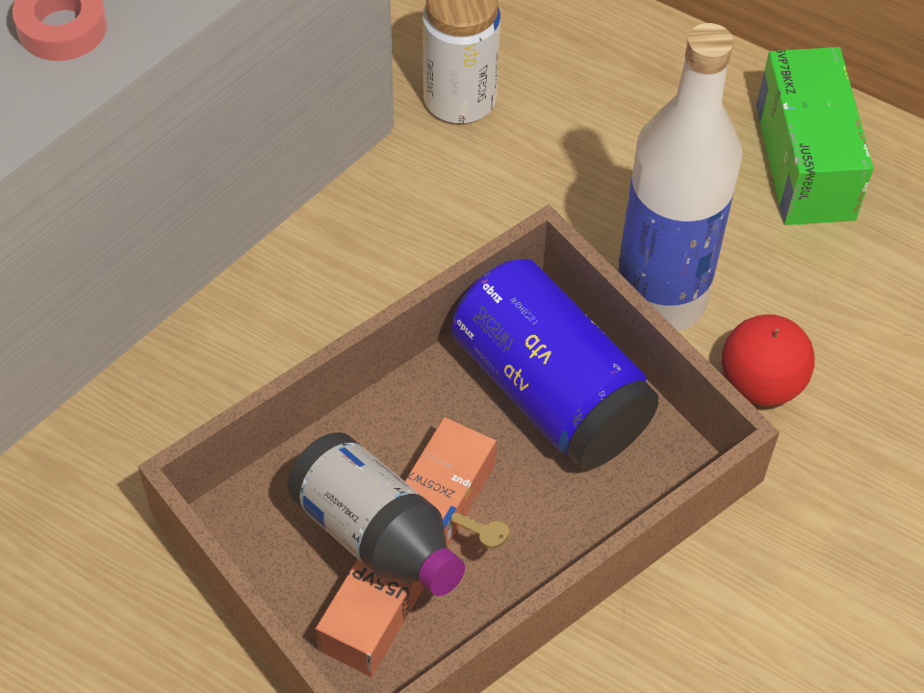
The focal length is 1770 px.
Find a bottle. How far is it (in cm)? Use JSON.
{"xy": [373, 514], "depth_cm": 120.5}
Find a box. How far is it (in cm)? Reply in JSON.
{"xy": [388, 604], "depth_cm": 123.2}
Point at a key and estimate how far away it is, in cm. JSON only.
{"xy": [485, 530], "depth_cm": 125.0}
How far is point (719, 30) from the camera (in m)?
1.179
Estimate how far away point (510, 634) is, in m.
1.195
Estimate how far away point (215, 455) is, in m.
1.291
